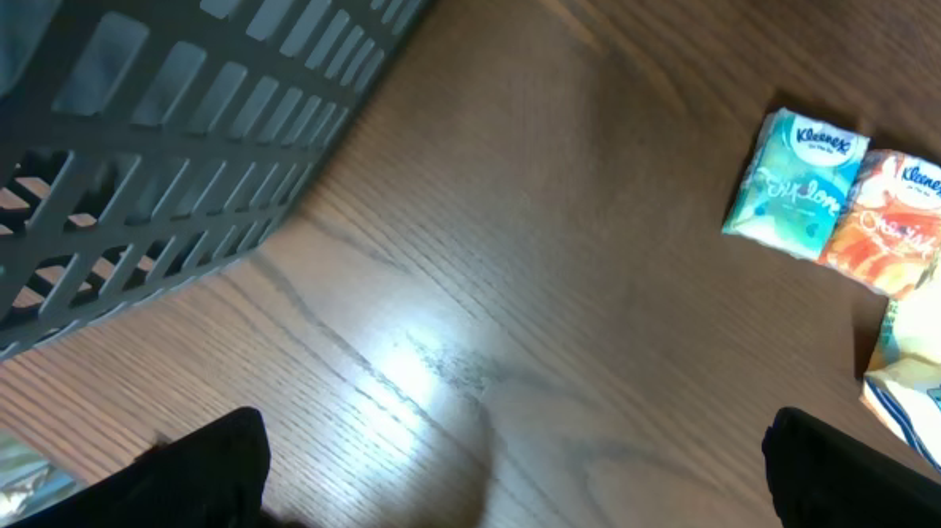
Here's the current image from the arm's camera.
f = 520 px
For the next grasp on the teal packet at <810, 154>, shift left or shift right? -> right
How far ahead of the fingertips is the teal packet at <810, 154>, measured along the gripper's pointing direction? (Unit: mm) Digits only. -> 208
